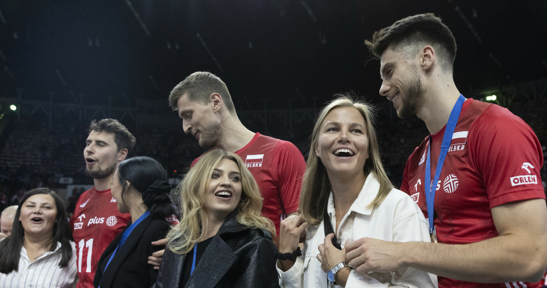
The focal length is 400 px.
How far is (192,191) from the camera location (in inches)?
94.1

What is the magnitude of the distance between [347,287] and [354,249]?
15cm

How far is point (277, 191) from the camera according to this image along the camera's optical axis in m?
2.66

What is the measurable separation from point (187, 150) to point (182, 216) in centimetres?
1635

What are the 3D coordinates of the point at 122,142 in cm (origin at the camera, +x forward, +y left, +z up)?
(390, 148, 1)

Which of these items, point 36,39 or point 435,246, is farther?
point 36,39

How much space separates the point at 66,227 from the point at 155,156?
1518 cm

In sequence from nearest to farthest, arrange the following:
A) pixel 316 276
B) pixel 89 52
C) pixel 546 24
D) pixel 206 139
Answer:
pixel 316 276, pixel 206 139, pixel 546 24, pixel 89 52

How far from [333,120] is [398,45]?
19.7 inches

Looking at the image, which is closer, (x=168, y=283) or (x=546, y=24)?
(x=168, y=283)

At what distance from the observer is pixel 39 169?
15.6m

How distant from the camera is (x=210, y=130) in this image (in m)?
2.90

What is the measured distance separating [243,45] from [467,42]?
791 centimetres

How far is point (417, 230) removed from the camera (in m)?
1.47

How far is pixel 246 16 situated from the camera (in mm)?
13023

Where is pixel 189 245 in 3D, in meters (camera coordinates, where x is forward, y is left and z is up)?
(2.23, 0.47, -0.57)

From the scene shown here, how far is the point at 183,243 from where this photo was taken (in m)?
2.24

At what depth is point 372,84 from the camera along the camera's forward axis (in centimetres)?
1664

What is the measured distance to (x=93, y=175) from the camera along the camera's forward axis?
3651 mm

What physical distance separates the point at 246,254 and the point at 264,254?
92mm

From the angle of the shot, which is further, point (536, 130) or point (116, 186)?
point (536, 130)

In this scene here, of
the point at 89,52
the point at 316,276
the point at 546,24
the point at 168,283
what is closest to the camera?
the point at 316,276

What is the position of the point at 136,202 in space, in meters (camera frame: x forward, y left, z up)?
(2.85, 0.99, -0.42)
